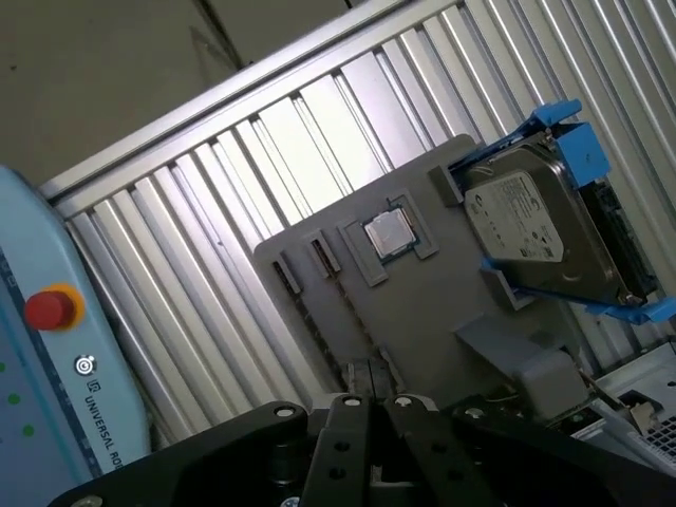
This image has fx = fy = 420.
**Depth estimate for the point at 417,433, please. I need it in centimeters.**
9.4

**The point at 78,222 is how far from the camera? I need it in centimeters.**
34.9

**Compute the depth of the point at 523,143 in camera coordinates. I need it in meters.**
0.220

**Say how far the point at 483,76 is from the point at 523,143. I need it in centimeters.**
16.0

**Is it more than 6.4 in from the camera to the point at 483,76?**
Yes.

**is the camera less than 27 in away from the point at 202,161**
Yes.

